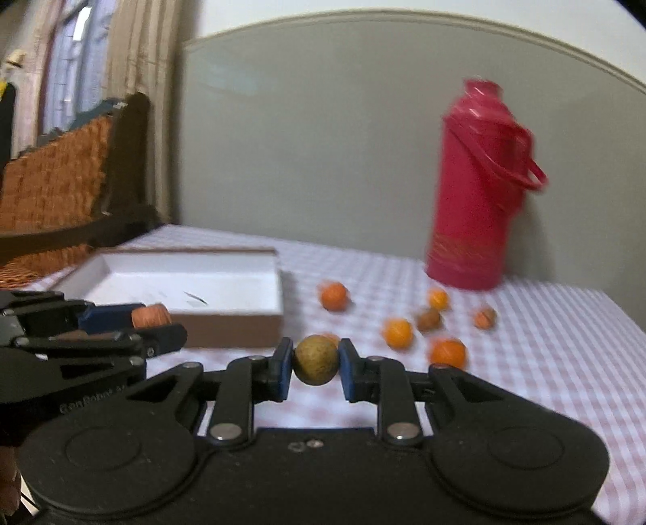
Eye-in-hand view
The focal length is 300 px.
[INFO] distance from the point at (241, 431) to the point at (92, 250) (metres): 0.82
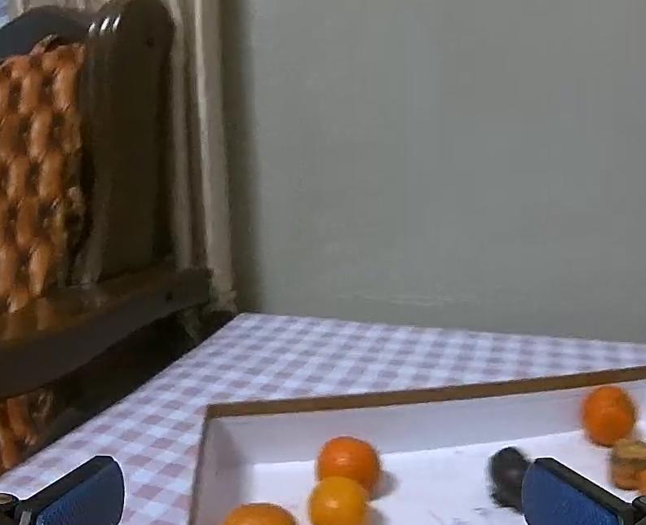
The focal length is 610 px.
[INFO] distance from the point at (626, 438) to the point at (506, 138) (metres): 0.38
